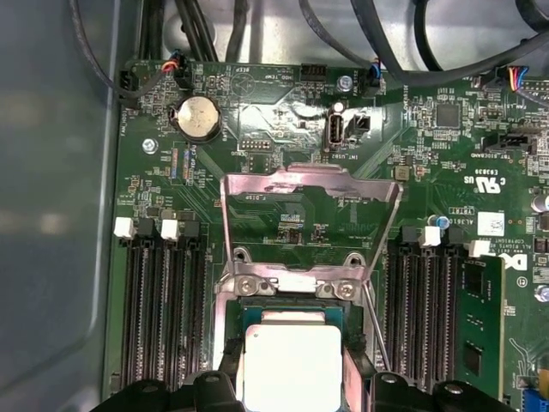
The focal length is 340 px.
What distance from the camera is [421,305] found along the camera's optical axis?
16.2 centimetres

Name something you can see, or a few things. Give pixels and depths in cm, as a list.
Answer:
- load plate [309, 206]: 16.8 cm
- cpu [291, 364]: 15.1 cm

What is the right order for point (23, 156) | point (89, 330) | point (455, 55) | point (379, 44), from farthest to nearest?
1. point (455, 55)
2. point (89, 330)
3. point (379, 44)
4. point (23, 156)

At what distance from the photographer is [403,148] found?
16.9cm

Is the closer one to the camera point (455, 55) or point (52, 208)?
point (52, 208)

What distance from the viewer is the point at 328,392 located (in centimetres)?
15.1

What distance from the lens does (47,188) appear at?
0.402ft

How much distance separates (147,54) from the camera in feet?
0.613

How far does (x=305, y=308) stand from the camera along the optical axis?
156 millimetres

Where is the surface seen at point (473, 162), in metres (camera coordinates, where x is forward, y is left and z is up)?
(0.169, -0.100, 0.024)

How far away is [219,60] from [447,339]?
0.608ft

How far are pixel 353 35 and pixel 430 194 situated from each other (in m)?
0.096

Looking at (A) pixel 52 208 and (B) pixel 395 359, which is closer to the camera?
(A) pixel 52 208

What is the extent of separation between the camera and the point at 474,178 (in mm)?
168

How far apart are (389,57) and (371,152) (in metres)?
0.046

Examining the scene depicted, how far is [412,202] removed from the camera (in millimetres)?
168

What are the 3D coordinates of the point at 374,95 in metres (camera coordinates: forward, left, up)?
(0.170, -0.051, 0.058)

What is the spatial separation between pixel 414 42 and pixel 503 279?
13.1 centimetres
